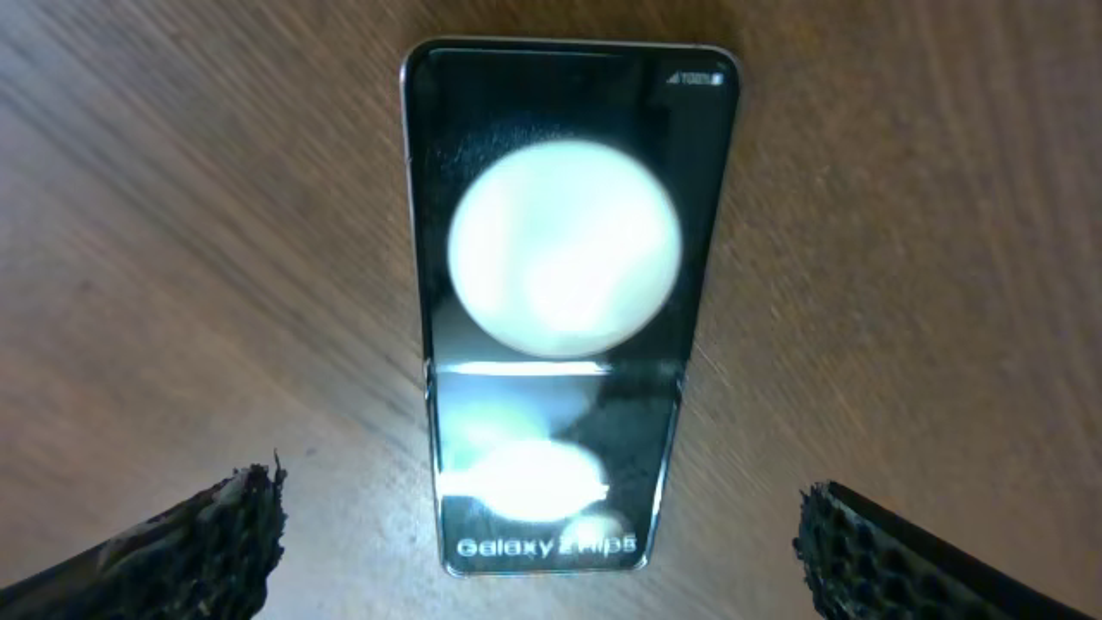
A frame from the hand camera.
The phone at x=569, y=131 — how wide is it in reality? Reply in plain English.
Best guess: 72 mm.
